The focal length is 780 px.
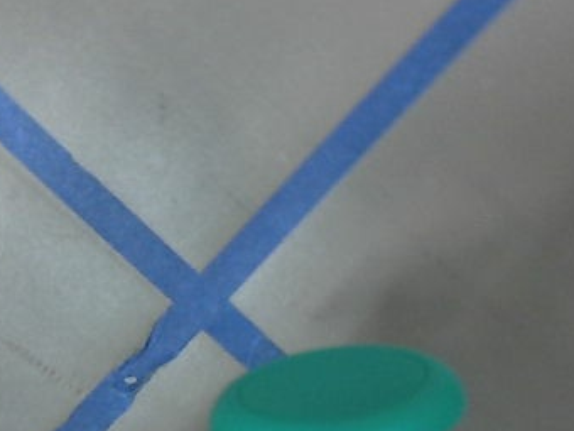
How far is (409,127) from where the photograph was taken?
0.653 ft

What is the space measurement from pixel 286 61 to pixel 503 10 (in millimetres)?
55

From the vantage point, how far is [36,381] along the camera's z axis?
0.201 m

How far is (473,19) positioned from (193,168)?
7.9 centimetres

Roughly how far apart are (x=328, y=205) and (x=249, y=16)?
50 millimetres

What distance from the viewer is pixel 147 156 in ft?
0.651

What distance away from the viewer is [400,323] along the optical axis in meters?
0.202

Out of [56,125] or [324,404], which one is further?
[56,125]

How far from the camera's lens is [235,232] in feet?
0.656

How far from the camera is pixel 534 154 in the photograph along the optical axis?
0.200 m

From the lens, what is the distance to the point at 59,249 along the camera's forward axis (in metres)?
0.200

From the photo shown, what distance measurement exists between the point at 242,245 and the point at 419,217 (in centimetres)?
4.6

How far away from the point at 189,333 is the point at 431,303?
6.3cm

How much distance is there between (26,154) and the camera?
0.198 m

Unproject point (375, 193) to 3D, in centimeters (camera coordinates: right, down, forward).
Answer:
(2.3, -0.6, 20.0)

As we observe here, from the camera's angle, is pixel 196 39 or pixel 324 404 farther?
pixel 196 39

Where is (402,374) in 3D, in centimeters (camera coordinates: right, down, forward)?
(2.0, 2.7, 13.1)

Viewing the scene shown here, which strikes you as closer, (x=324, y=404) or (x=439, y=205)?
(x=324, y=404)

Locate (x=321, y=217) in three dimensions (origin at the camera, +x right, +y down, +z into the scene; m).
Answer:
(0.009, 0.000, 0.200)

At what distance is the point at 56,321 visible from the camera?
0.201 meters
